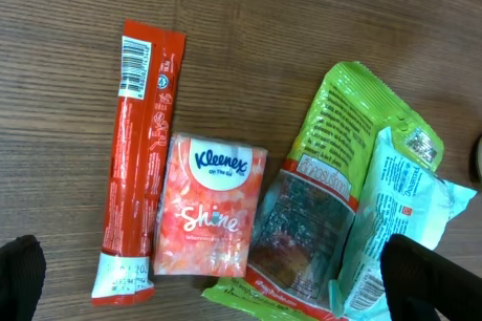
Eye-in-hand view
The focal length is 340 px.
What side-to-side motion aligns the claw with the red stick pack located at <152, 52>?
Left: 3.4 cm.
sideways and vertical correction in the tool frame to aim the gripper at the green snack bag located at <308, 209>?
Right: 5.8 cm; down: 6.0 cm.
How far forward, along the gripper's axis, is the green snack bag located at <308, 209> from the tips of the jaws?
Around 9.5 cm.
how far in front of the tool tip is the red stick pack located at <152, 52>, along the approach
Around 11.7 cm.
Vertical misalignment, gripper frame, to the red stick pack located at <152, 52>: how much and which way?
Up: 2.9 cm.
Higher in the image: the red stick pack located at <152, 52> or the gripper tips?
The red stick pack located at <152, 52>.
